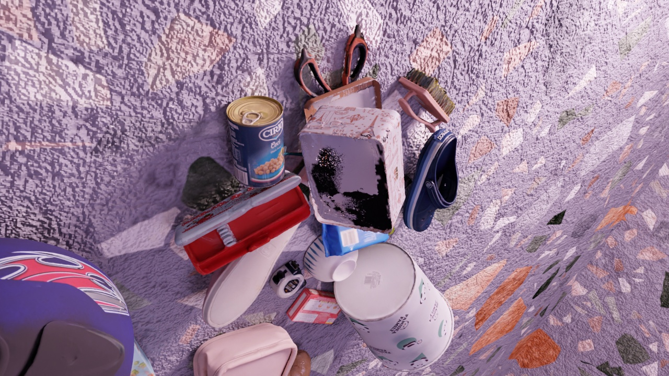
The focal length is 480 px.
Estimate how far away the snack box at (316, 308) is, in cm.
108.5
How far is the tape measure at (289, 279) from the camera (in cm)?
94.7
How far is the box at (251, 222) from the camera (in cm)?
71.8
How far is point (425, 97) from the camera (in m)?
0.830
